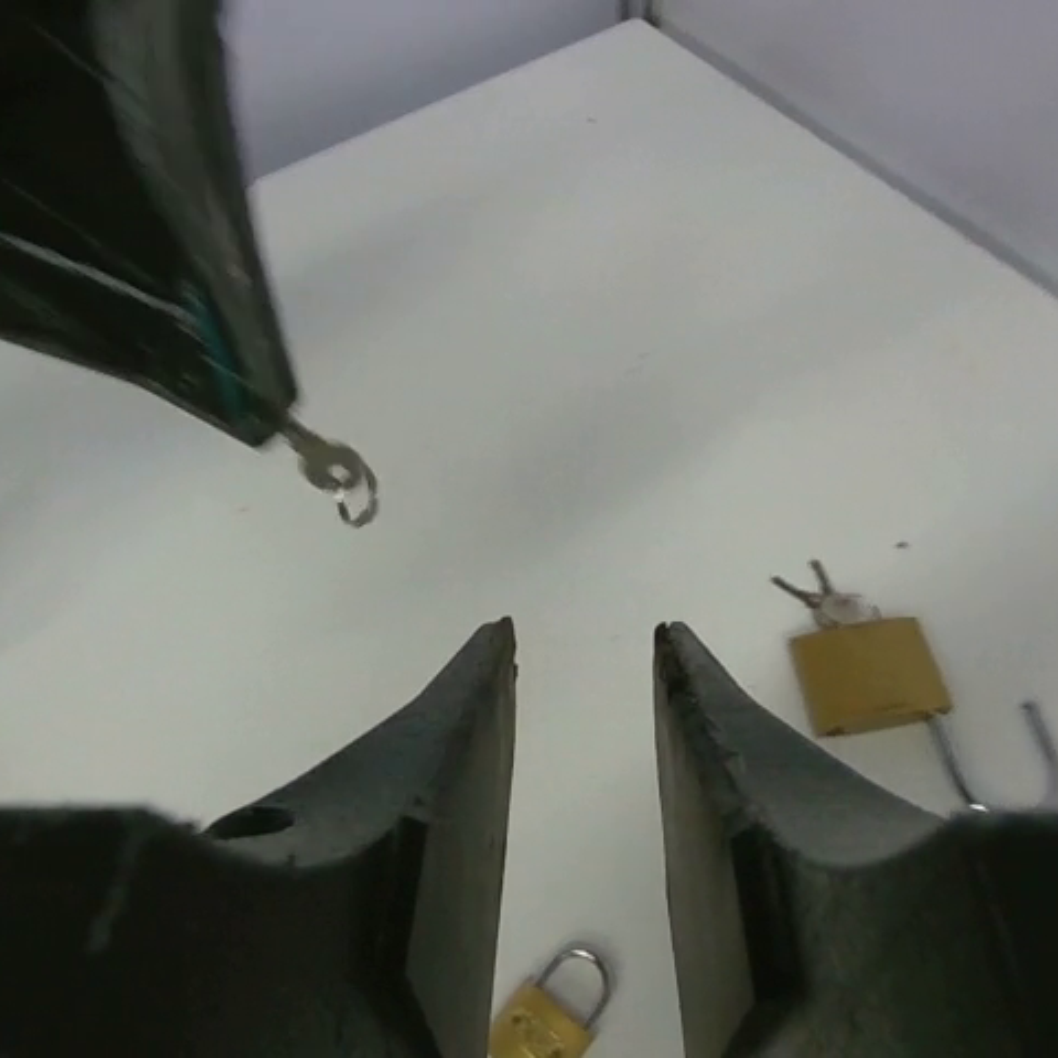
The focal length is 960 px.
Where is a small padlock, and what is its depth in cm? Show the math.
Pixel: (541, 1019)
Edge pixels: (510, 1002), (607, 1002)
Apparent size = 607 - 510 = 97 px
Physical size ≈ 4.1 cm
Distance from the camera = focal length · physical size / apparent size = 960 · 4.1 / 97 = 40.6 cm
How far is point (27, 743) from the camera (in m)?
0.474
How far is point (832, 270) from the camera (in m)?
0.641
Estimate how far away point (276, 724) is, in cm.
47.4
